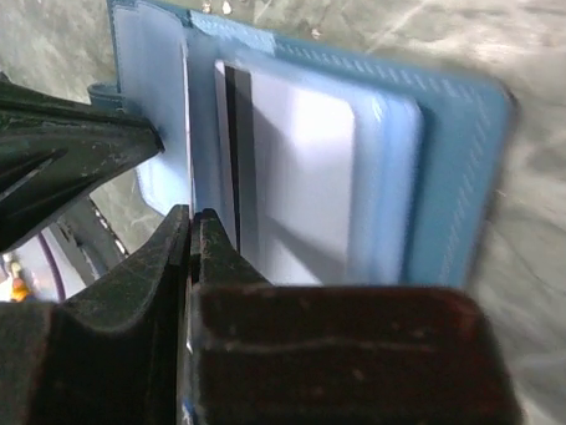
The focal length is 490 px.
The distance from the gripper fingertips to the white credit card seen at (286, 133) is what (centimeters)? Return JSON.
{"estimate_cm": 3.5}
Relative to the hand, does the card holder seen at (463, 109) fall on the left or right? Return JSON.
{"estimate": "right"}
depth of the card holder seen at (463, 109)
I need it in centimeters. Return JSON.
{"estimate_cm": 9.7}
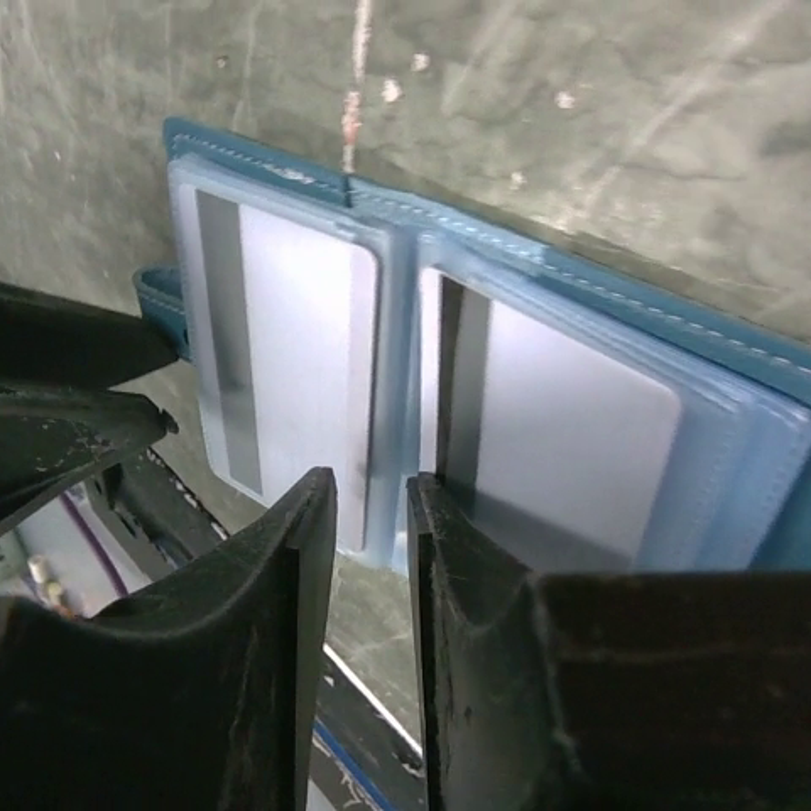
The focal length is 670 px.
The distance from the gripper fingertips to the card holder seen at (778, 457) is what (centimeters)? Return JSON.
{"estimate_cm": 8.2}
Relative to the hand, does the white credit card seen at (548, 435) fall on the left or right? Return JSON.
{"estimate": "right"}
depth of the white credit card seen at (548, 435)
I need it in centimeters. Return JSON.
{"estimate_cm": 11.5}
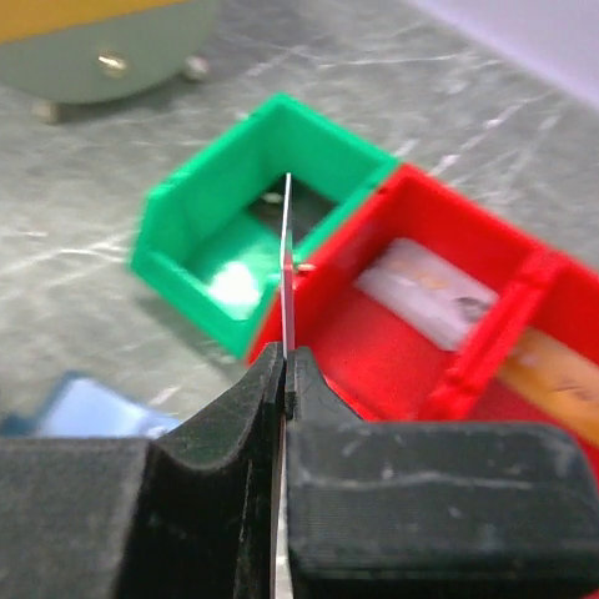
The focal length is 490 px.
The distance from the gripper fingertips to the white credit card seen at (418, 286) is what (centimeters)? Return JSON.
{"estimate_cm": 25.0}
